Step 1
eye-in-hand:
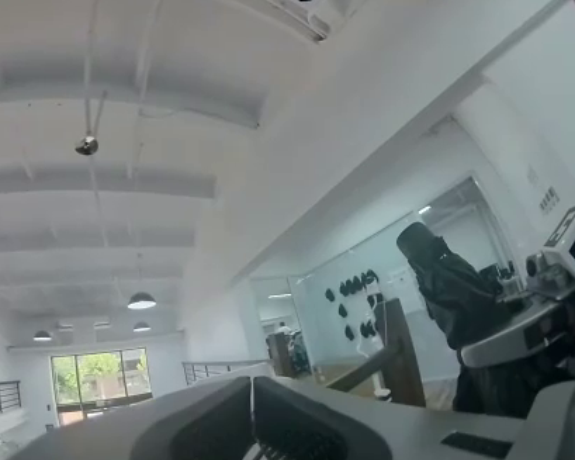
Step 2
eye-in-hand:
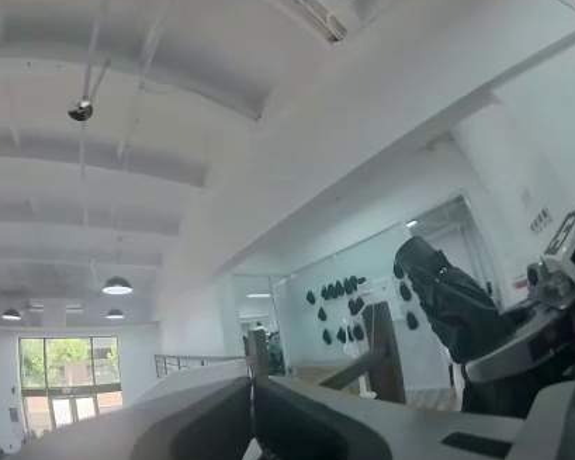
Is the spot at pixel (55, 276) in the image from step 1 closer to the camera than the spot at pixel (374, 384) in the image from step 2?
Nope

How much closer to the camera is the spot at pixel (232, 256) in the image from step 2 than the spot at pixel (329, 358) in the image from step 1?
118 centimeters

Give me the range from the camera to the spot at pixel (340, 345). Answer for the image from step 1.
345 centimeters

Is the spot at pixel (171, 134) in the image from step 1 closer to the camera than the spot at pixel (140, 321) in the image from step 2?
Yep

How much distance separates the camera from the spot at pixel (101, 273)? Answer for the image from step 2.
393 centimeters

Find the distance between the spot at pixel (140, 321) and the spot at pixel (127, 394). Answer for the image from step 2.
224 centimeters

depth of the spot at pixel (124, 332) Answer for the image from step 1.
441 centimeters

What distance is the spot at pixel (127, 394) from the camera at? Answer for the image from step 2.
367 centimeters

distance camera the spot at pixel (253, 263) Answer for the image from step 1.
253 centimeters

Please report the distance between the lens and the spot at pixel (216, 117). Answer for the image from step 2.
235 centimeters

